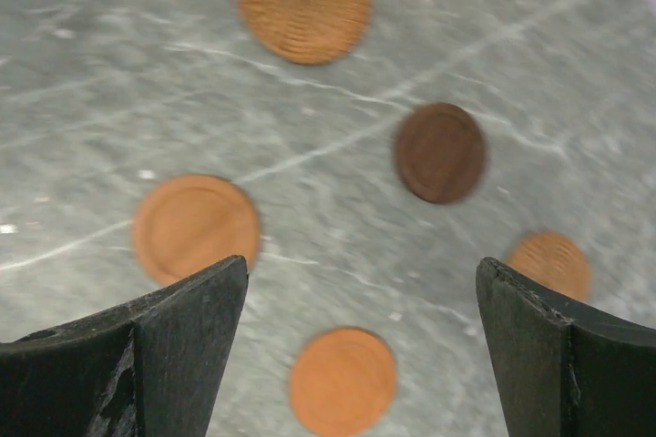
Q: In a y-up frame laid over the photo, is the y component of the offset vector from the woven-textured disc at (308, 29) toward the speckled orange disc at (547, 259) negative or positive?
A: negative
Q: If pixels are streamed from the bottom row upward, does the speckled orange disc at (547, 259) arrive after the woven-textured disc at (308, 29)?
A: no
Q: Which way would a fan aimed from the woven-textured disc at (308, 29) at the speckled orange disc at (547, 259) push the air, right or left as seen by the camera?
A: right
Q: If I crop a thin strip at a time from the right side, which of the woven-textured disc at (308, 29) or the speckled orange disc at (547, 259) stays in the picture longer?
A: the woven-textured disc
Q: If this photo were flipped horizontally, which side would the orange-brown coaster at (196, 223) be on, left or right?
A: right
